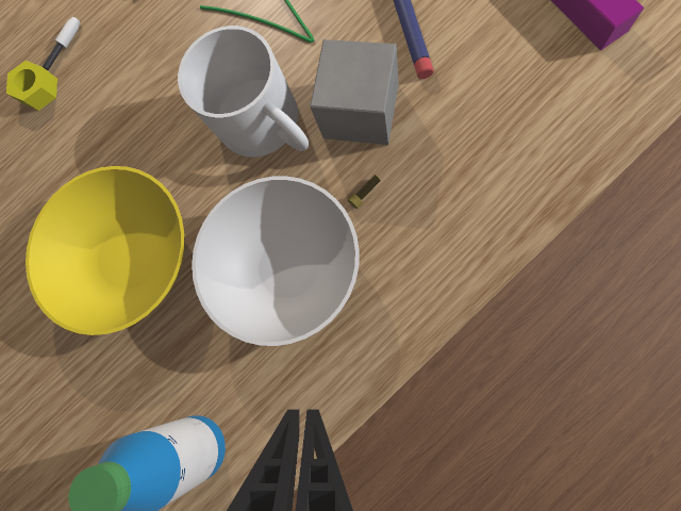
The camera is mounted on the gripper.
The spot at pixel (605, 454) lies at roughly 99.1 cm from the camera.
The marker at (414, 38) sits 41.3 cm from the camera.
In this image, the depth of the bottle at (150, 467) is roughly 28.9 cm.
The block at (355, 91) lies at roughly 36.2 cm from the camera.
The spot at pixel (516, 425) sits 102.8 cm from the camera.
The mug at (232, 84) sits 43.7 cm from the camera.
